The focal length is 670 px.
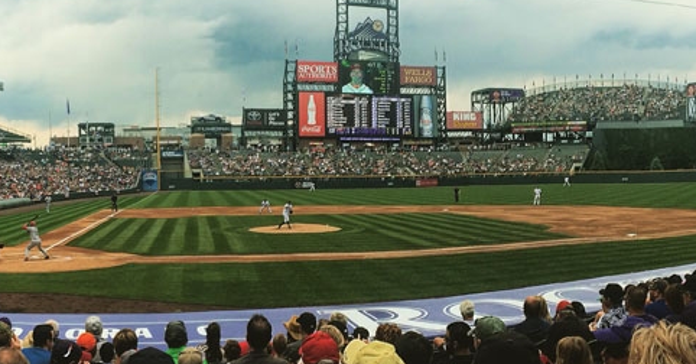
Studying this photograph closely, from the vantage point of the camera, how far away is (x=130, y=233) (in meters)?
33.7

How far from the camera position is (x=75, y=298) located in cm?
1836

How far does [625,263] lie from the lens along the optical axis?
23890 mm

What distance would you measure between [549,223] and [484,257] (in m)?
13.7

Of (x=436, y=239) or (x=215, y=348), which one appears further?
(x=436, y=239)

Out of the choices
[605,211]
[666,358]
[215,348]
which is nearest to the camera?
[666,358]

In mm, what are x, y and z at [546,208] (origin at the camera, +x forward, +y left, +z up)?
(47692, -12886, -1714)

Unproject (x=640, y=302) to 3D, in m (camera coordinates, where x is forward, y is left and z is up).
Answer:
(9.46, -3.68, -1.54)

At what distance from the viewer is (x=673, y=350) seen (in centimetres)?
352

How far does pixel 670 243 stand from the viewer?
28.7 metres

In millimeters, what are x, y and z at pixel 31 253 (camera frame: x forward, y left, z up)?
(26118, 13049, -2975)

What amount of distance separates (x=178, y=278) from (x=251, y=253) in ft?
19.0

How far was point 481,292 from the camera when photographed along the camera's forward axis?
19.5m

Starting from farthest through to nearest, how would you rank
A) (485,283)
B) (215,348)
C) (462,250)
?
(462,250) → (485,283) → (215,348)

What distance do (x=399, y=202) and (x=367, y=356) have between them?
4983cm

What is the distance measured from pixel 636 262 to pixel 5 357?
76.1ft

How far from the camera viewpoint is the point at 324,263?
79.5 ft

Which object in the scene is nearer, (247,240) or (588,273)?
(588,273)

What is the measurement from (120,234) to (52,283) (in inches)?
515

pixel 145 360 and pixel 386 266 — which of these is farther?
pixel 386 266

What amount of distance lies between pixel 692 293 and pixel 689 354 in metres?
8.27

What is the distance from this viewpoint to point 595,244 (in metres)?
28.8

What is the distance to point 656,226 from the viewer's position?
35.2m
